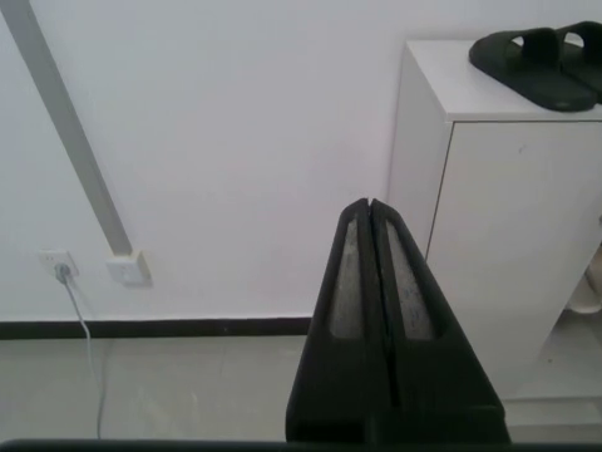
What depth does the camera see the spot at pixel (277, 99) at? approximately 68.3 centimeters
Between the spot at pixel (182, 209) and the spot at pixel (544, 255), which is further from where the shot was taken? the spot at pixel (182, 209)
So how far away from us is the spot at pixel (327, 116) in this picture? approximately 69.7 centimeters
If I drew a straight line from the spot at pixel (237, 417) to the spot at pixel (277, 99), how long would it be? approximately 68.6 centimeters
Depth-wise, the spot at pixel (380, 45) or the spot at pixel (251, 372): which comes first? the spot at pixel (380, 45)
Depth to the spot at pixel (237, 417), please. approximately 91.7 centimeters
Distance between the spot at pixel (182, 209) and the spot at pixel (380, 45) please approximately 47.2 centimeters
